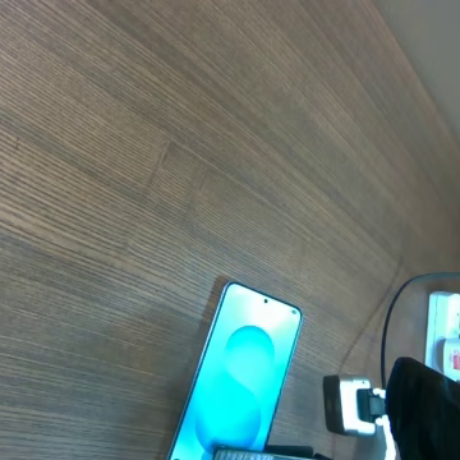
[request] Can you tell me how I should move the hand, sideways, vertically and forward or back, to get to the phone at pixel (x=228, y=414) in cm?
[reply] right 2.7, then down 18.7, then forward 14.7
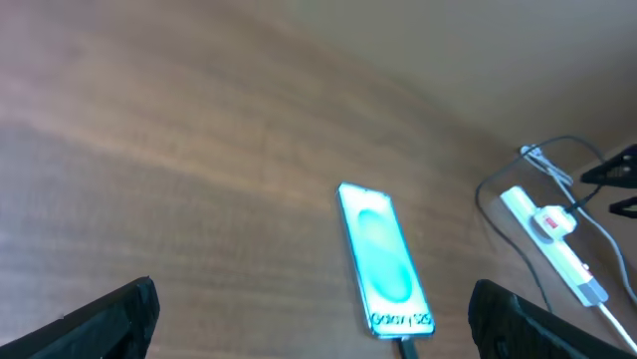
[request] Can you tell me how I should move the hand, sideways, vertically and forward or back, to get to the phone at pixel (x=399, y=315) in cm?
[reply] right 6.6, then down 14.1, then forward 11.6
